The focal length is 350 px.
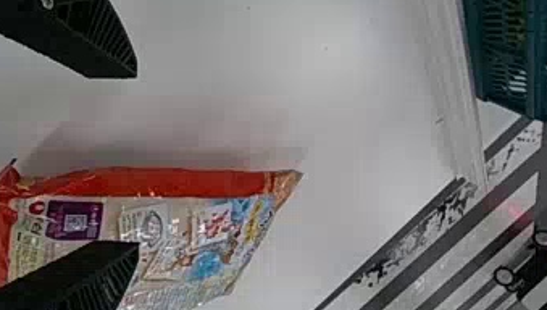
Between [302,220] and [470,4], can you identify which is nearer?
[470,4]

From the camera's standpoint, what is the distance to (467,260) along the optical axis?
3.111m

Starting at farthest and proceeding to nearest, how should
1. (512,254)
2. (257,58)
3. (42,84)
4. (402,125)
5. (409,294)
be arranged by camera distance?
1. (512,254)
2. (409,294)
3. (402,125)
4. (257,58)
5. (42,84)

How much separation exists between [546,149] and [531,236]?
1.527 metres

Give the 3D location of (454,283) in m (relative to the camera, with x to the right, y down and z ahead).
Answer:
(1.682, 1.199, 3.295)

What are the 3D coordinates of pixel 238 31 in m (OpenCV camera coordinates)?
(-0.026, -0.090, 0.254)

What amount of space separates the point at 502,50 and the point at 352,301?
7.782 ft

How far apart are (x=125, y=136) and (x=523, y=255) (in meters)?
4.831

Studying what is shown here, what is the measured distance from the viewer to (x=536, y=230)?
366.2cm

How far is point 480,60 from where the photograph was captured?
382 millimetres

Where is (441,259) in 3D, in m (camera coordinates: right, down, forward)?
(1.324, 0.825, 2.797)

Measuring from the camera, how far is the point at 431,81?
1.273ft

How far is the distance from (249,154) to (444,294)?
3.674m

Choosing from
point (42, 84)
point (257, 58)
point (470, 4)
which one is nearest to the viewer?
point (42, 84)

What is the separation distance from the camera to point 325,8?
11.00 inches

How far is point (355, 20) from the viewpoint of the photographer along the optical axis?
29.9 centimetres

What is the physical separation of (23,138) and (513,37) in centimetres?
41.2

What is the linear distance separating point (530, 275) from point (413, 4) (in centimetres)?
434.2

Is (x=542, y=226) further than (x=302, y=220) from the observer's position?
Yes

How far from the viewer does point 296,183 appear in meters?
0.352

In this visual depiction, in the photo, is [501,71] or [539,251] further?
[539,251]

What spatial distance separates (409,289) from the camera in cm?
282.1

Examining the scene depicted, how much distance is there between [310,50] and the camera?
29.2 centimetres
